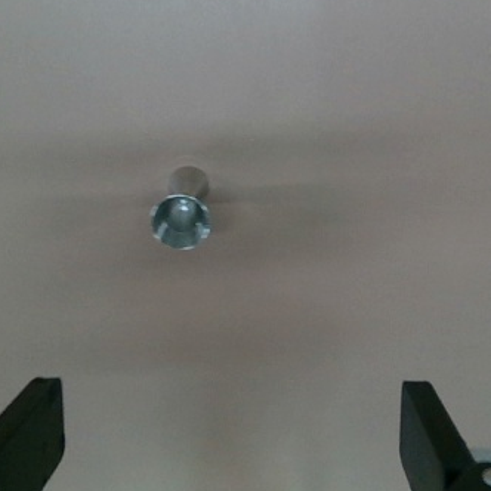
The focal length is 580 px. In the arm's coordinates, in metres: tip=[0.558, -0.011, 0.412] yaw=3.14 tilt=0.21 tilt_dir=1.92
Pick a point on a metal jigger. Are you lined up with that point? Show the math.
Metal jigger: pixel (182, 218)
Going straight down, the gripper lands at: (228, 119)
Gap right in the picture ~ -0.043 m
Gap up in the picture ~ -0.066 m
Picture right, in the arm's axes = (cos(yaw), sin(yaw)) = (cos(3.14), sin(3.14)) = (-1.000, 0.002)
Picture up, in the arm's axes = (-sin(yaw), cos(yaw)) = (-0.002, -1.000)
Move = gap right * picture right + gap up * picture up = -0.043 * (-1.000, 0.002) + (-0.066) * (-0.002, -1.000) = (0.043, 0.066) m
New position = tip + move = (0.558, -0.011) + (0.043, 0.066) = (0.601, 0.055) m
Length of the move = sqrt(0.043**2 + 0.066**2) = 0.079 m
Lined up (within 0.02 m)? 0.079 >= 0.02, so no
